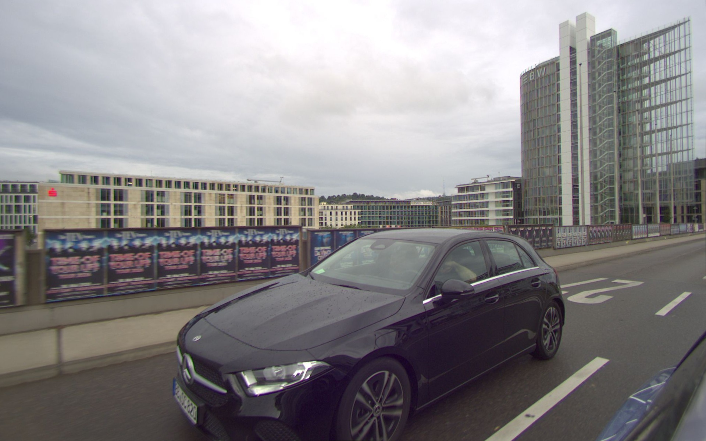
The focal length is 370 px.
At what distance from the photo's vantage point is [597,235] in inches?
701

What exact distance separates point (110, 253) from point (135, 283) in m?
0.51

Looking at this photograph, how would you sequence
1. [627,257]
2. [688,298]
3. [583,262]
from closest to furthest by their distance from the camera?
[688,298] → [583,262] → [627,257]

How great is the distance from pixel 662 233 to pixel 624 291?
2552 cm

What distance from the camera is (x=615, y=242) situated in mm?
19708

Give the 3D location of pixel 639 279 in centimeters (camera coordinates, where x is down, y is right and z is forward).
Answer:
(157, 750, 939)

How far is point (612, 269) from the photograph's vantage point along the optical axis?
11072mm

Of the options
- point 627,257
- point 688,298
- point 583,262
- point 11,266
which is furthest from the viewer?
point 627,257

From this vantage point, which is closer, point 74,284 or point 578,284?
point 74,284

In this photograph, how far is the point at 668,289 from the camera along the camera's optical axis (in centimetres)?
809

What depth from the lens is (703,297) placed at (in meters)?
7.20

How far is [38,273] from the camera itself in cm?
458

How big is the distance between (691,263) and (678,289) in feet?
23.4

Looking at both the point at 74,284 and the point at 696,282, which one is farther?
the point at 696,282

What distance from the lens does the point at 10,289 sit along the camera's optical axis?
14.2ft

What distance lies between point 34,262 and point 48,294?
0.41m

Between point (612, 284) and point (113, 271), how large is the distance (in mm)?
10297

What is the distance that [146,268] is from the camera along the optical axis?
5269 millimetres

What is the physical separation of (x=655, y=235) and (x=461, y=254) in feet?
99.0

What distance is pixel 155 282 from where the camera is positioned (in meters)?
5.31

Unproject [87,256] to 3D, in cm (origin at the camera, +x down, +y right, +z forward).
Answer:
(51, -346, 484)

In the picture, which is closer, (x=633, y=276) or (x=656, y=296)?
(x=656, y=296)

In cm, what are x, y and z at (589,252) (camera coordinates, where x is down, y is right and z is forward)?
(149, 1031, 1558)
